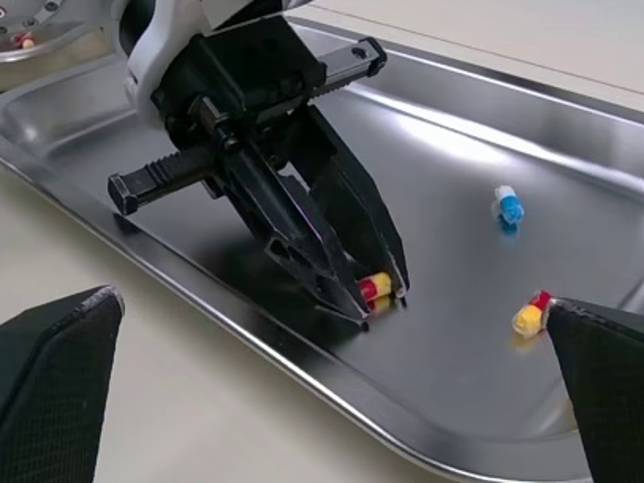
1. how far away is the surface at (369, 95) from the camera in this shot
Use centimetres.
about 34.7 centimetres
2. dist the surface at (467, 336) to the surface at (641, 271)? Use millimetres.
about 75 millimetres
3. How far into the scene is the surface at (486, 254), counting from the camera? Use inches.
about 9.3 inches
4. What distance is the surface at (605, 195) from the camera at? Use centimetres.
about 26.7 centimetres
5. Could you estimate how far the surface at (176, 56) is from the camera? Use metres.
about 0.211 metres
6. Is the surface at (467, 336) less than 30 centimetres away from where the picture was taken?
yes
